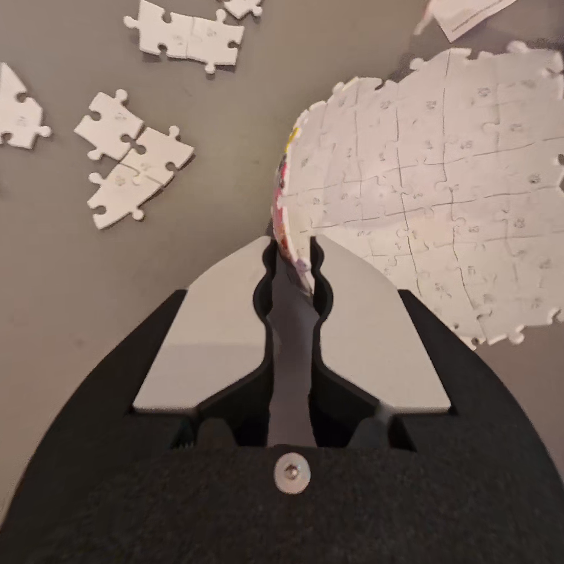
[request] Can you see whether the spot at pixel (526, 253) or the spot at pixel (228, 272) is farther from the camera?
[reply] the spot at pixel (526, 253)
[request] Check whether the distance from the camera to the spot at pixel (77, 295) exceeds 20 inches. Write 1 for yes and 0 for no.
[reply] 0
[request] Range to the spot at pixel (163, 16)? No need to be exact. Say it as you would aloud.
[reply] seven inches
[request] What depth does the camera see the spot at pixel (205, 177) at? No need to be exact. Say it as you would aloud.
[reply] seven inches
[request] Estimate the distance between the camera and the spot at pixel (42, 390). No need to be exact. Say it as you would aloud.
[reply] seven inches
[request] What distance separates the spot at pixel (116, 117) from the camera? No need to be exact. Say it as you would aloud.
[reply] seven inches
